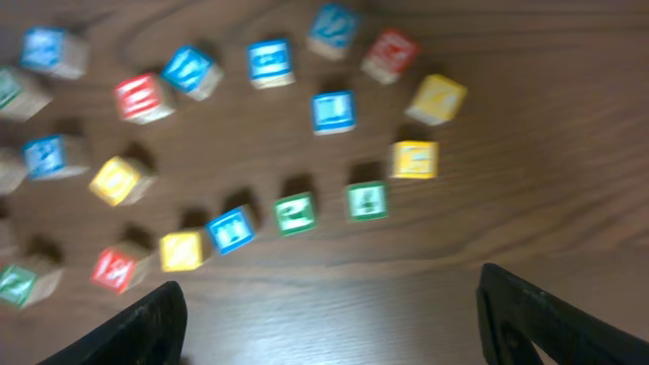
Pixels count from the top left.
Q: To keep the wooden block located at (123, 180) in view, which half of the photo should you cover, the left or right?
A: right
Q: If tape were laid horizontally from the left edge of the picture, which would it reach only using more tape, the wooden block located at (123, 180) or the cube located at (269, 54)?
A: the cube
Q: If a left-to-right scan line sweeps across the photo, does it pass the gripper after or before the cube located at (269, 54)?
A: after
